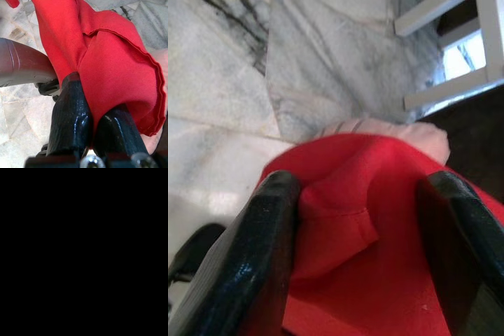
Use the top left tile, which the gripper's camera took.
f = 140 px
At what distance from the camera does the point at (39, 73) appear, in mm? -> That's 321 mm.
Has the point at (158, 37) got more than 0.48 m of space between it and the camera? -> yes
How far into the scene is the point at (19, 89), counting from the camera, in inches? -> About 33.3 in.
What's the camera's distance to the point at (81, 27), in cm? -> I'd say 10.0 cm.
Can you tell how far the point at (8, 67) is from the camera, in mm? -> Depth: 246 mm.
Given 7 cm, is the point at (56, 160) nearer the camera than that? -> yes
